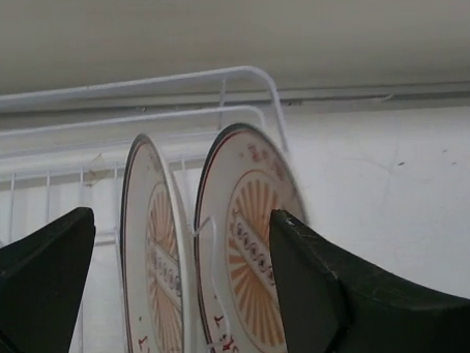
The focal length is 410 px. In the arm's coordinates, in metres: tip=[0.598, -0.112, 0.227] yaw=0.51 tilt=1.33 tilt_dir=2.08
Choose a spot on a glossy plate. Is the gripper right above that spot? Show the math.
Glossy plate: at (158, 277)
Where the gripper would land: (183, 300)
Offset right in the picture ≈ -0.015 m
Offset up in the picture ≈ 0.002 m
Picture right, in the arm's axes = (cos(yaw), sin(yaw)) = (cos(0.51), sin(0.51)) = (0.873, 0.488)
Picture up, in the arm's axes = (-sin(yaw), cos(yaw)) = (-0.488, 0.873)
Move = offset right · picture right + offset up · picture up = -0.015 · (0.873, 0.488) + 0.002 · (-0.488, 0.873) = (-0.014, -0.006) m
Goal = tip + move = (0.598, -0.112) + (-0.014, -0.006) = (0.584, -0.118) m
Distance to move = √((-0.014)² + (-0.006)²) = 0.015 m
Lined up (within 0.02 m)? 0.015 < 0.02, so yes
